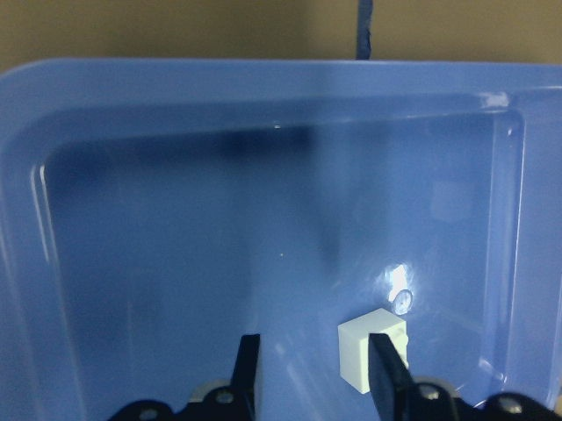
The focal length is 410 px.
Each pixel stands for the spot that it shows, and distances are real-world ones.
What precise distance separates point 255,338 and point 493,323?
8.85 inches

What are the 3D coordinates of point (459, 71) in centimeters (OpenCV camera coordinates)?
(8.5, -6.8, 19.7)

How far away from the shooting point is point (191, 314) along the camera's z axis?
0.585 feet

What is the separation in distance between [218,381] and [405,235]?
133 millimetres

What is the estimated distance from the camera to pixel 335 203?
0.208 metres

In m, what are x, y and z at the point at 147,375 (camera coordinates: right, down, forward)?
(-0.058, 0.069, 0.173)

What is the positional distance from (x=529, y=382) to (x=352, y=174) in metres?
0.235

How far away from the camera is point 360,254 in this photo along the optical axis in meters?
0.223

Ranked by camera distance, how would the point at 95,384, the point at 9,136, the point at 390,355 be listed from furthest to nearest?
the point at 95,384 → the point at 390,355 → the point at 9,136

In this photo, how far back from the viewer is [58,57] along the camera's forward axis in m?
0.139

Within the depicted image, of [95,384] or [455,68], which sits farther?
[455,68]

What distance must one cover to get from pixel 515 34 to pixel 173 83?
234 millimetres

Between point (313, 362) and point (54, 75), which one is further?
point (313, 362)

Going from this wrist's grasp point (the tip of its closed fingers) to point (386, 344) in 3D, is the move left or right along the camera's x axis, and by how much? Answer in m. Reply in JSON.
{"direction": "right", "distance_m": 0.024}

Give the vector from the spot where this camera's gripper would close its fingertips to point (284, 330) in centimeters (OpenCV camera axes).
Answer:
(-1.2, 0.2, 4.4)

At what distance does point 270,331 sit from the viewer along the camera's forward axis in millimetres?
201

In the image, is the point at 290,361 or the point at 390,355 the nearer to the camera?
the point at 390,355

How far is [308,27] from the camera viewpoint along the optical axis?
18.5cm

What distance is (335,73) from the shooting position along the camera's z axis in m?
0.162

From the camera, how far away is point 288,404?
8.44 inches

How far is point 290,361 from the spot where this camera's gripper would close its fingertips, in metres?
0.054

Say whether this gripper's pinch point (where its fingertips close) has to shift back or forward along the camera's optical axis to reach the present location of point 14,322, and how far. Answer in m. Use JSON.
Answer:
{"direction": "back", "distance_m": 0.030}

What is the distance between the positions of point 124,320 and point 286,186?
0.091m

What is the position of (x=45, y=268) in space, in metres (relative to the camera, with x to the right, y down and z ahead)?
(-0.084, 0.020, 0.143)

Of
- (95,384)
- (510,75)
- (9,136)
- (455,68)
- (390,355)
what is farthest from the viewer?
(510,75)

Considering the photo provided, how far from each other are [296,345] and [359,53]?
15.1 cm

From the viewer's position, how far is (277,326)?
0.202 metres
